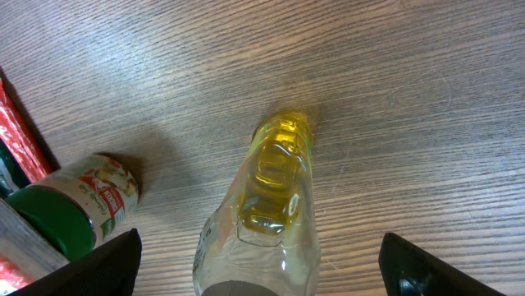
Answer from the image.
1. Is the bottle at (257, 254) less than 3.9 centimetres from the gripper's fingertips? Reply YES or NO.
YES
